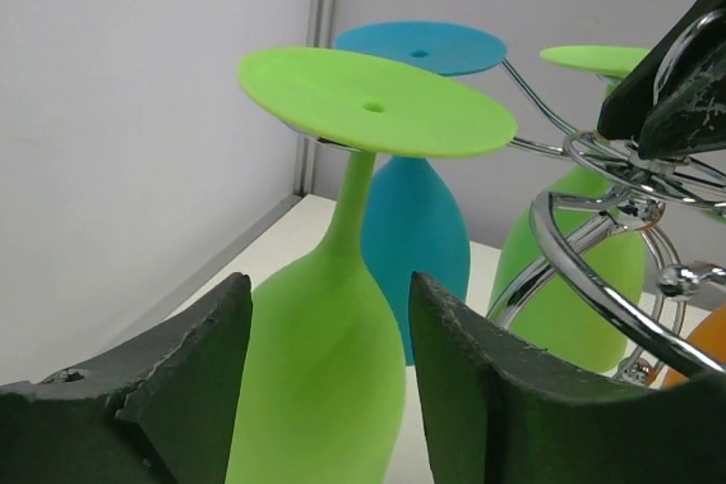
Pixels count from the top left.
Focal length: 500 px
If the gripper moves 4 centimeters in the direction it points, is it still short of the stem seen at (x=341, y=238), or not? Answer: No
